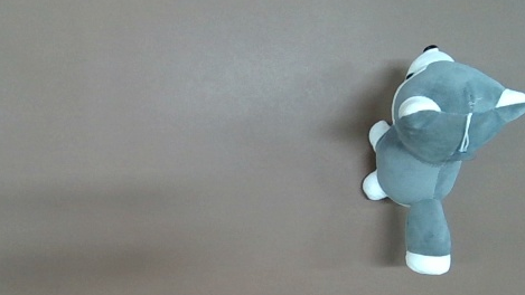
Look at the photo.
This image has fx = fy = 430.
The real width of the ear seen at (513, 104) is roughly four centimetres.
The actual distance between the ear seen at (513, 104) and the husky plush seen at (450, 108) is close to seven centimetres.
